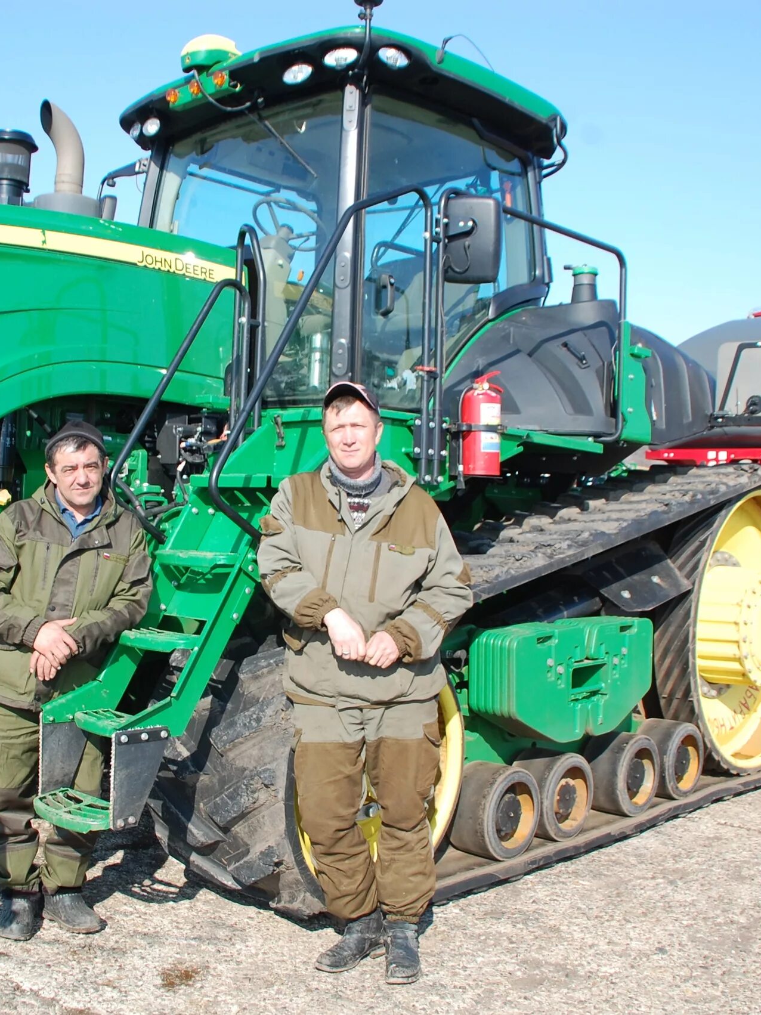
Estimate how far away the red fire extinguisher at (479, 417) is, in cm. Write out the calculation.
Endpoints: (484, 374), (480, 477)
Actual size ~ 36.4 cm
Apparent size = sqrt((484 - 480)**2 + (477 - 374)**2) = 103 px
Focal length ~ 1160 px
Distance = focal length * actual size / apparent size = 1160 * 36.4 / 103 = 409.9 cm
